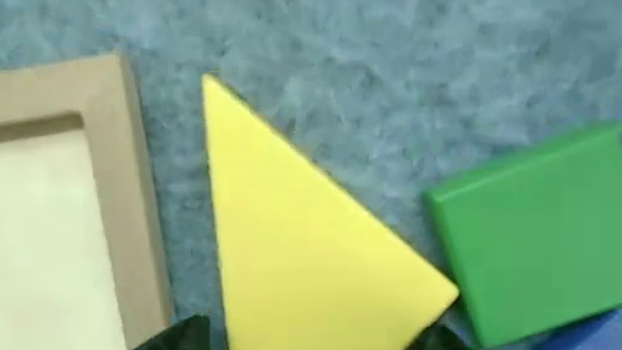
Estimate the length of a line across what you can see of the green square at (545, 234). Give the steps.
Actual span ~ 3.5 cm
Opposite edges: (520, 153), (572, 321)
Span in pixels = sqrt((572 - 520)**2 + (321 - 153)**2) = 176 px
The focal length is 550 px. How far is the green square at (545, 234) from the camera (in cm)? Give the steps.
Depth = focal length * actual span / span in pixels = 550 * 3.5 / 176 = 10.9 cm
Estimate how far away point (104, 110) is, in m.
0.11
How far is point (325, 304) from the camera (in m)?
0.11
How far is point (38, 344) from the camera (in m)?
0.13
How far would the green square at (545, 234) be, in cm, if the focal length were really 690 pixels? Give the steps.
Depth = focal length * actual span / span in pixels = 690 * 3.5 / 176 = 13.7 cm
